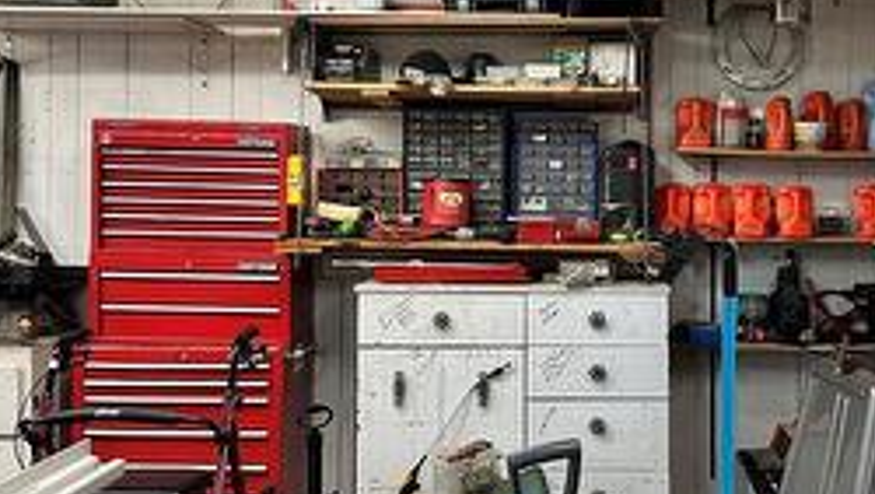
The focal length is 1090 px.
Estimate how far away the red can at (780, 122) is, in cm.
435.9
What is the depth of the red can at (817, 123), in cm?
441.0
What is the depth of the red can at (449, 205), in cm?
421.9
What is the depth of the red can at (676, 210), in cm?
440.8
